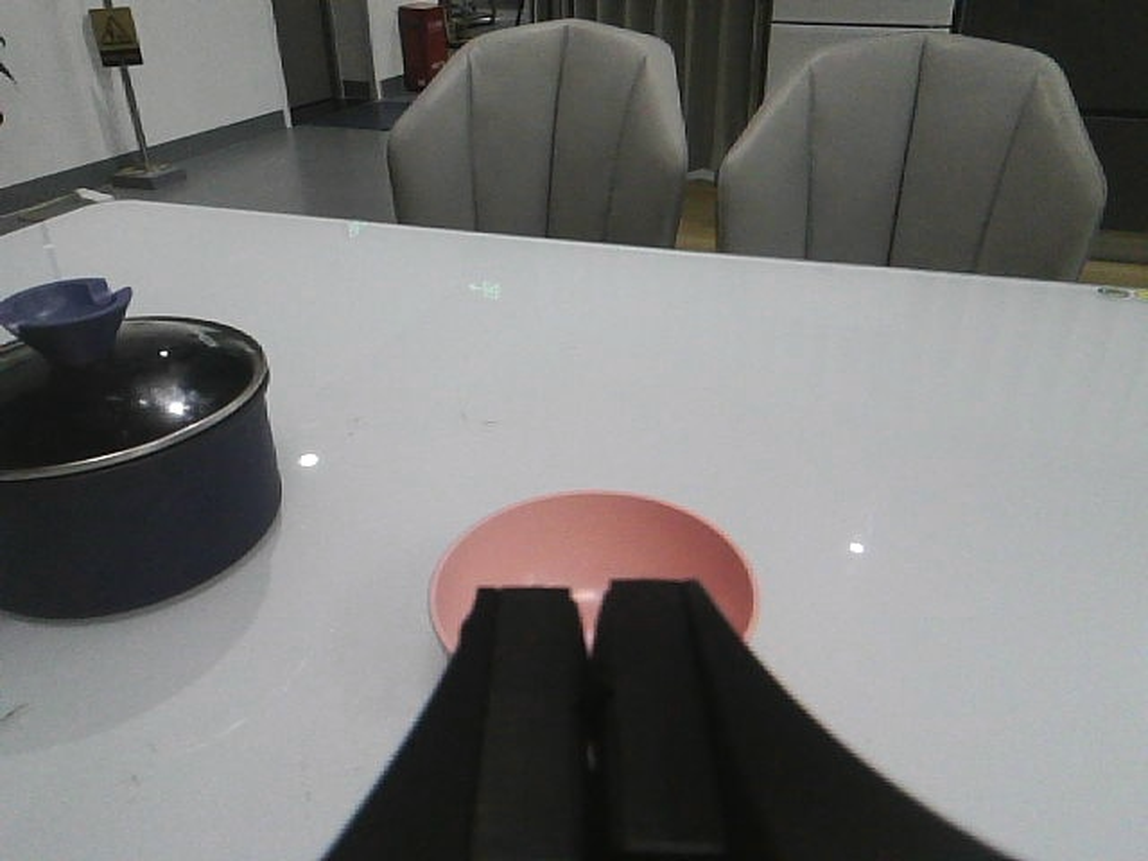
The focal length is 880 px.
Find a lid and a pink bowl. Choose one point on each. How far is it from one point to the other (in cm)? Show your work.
Lid: at (173, 377), depth: about 46.0 cm
Pink bowl: at (580, 539), depth: about 42.9 cm
Difference in the image plane: about 22.5 cm
Depth difference = 46.0 - 42.9 = 3.1 cm
Distance = sqrt(difference in the image plane^2 + depth difference^2) = sqrt(22.5^2 + 3.1^2) = 22.7 cm
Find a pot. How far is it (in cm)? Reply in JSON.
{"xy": [140, 474], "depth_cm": 40.4}
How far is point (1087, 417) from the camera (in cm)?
60.5
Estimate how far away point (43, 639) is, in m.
0.42
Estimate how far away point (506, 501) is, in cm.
52.2
